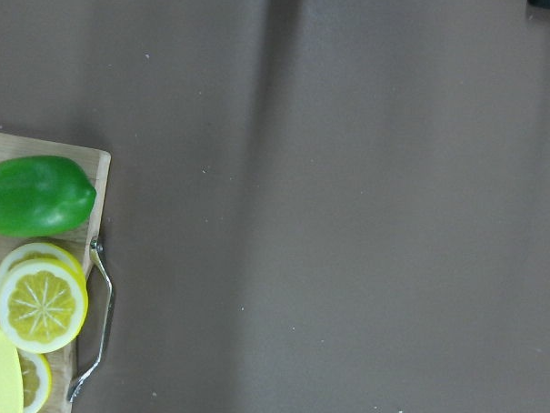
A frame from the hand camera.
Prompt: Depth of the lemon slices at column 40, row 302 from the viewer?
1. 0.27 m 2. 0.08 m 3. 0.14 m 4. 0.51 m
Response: 1

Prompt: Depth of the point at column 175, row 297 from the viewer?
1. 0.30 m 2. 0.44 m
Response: 1

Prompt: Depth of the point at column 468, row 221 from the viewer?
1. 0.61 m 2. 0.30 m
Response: 2

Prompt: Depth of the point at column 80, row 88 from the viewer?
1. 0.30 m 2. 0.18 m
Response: 1

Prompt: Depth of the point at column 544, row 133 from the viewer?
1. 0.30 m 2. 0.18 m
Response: 1

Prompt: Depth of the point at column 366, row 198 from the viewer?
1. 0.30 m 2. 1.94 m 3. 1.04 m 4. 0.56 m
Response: 1

